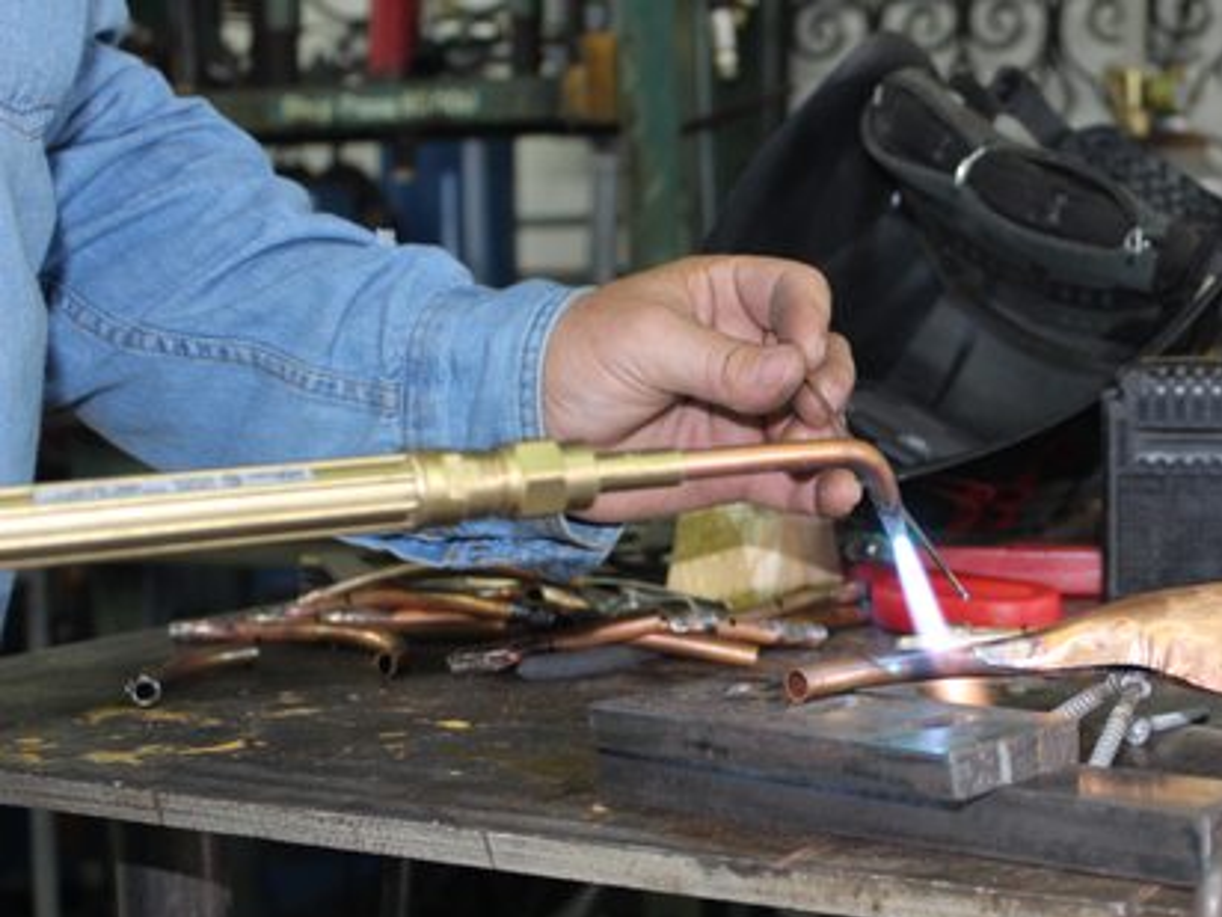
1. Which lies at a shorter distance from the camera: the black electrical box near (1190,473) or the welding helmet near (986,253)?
The black electrical box
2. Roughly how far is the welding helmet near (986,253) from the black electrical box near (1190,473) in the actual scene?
26.5 cm
